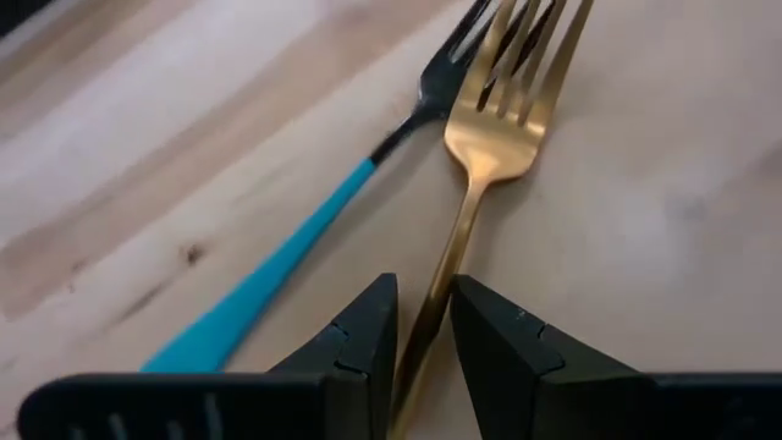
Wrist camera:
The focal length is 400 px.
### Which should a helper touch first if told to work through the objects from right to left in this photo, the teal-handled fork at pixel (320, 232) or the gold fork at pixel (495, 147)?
the gold fork

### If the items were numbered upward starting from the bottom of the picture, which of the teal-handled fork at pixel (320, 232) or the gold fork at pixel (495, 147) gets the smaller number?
the teal-handled fork

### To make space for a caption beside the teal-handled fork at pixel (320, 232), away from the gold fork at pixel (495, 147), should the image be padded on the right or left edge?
left

